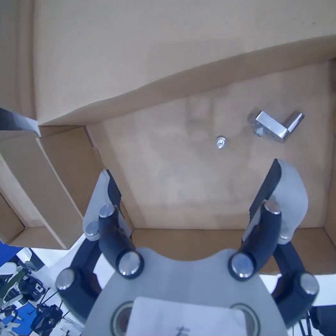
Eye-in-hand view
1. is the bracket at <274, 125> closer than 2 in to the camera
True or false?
false
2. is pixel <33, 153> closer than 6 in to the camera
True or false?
false
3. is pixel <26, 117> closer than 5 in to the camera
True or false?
false
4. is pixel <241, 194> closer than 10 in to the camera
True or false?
true
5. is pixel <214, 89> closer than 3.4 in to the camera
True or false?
false
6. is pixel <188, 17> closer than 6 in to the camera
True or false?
true
